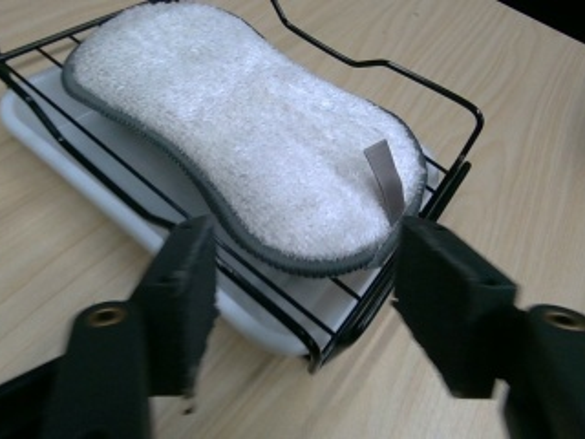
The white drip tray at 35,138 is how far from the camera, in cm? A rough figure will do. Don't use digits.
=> seventeen centimetres
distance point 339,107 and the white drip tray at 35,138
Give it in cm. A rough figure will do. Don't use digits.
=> thirteen centimetres
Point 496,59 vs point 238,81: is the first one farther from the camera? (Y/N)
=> Y
